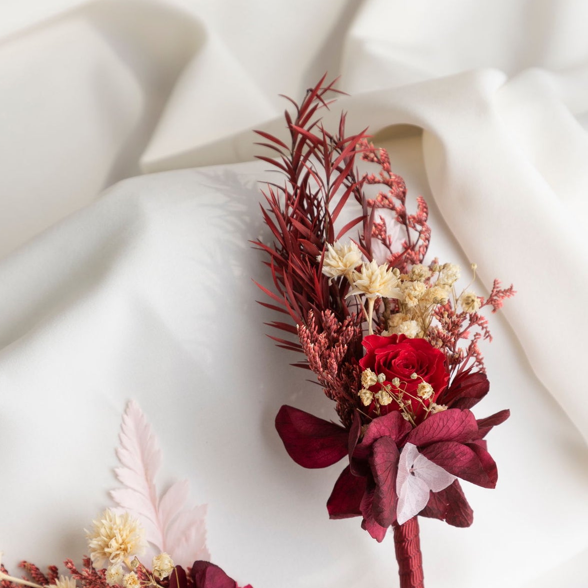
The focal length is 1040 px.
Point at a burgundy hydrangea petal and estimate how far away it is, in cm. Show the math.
Position in the image: (385, 480)
Opposite edges: (385, 437), (385, 528)
Size in pixels = 528 − 437 = 91 px
Real size ≈ 2.1 cm
Distance from the camera = focal length × real size / size in pixels = 1040 × 2.1 / 91 = 24.0 cm
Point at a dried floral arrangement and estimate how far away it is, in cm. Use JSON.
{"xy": [374, 342], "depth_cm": 24.9}
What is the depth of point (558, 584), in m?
0.29
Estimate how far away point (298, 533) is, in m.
0.28
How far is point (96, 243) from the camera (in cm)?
28.3
